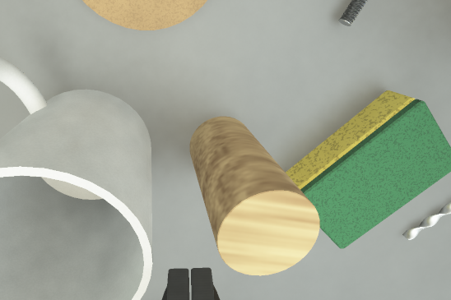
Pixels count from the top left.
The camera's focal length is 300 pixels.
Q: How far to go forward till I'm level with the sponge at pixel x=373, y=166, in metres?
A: 0.07 metres.
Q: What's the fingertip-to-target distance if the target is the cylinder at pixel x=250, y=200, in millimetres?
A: 44 millimetres.
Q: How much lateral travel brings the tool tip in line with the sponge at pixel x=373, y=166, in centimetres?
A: Right by 12 centimetres.
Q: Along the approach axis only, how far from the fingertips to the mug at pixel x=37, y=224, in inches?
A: 2 inches.
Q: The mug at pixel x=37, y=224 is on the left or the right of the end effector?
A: Left.
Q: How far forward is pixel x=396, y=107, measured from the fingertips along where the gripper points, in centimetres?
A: 8 centimetres.
